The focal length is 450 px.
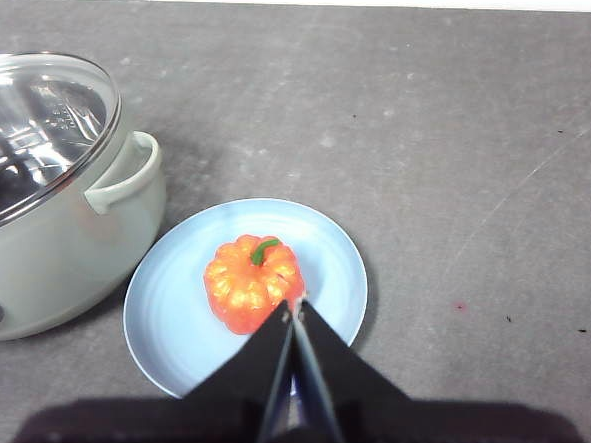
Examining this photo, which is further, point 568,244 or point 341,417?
point 568,244

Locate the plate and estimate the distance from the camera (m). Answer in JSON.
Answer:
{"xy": [177, 317], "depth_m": 0.379}

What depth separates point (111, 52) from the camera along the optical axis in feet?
2.28

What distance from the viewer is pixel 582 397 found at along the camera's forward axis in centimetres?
31.2

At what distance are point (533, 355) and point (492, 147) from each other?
23.2 cm

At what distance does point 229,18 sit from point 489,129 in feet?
1.51

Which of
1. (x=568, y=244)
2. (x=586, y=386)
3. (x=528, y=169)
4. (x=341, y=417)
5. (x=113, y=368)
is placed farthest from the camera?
(x=528, y=169)

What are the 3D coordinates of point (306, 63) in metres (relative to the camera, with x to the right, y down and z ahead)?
(0.015, -0.219, 0.627)

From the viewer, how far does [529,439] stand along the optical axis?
53 millimetres

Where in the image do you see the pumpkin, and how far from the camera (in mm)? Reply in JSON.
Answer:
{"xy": [251, 280], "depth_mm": 332}

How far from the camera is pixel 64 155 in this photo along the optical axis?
1.509 feet

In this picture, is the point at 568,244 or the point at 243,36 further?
the point at 243,36

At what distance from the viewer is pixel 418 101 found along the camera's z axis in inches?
21.48

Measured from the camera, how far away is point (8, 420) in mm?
340

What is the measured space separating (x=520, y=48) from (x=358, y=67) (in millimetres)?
213

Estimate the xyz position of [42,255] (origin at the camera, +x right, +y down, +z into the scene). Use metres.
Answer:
(-0.175, 0.024, 0.314)

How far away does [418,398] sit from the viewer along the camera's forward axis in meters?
0.32

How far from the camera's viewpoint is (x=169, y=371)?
34.4 cm

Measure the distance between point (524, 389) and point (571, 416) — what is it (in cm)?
3.2
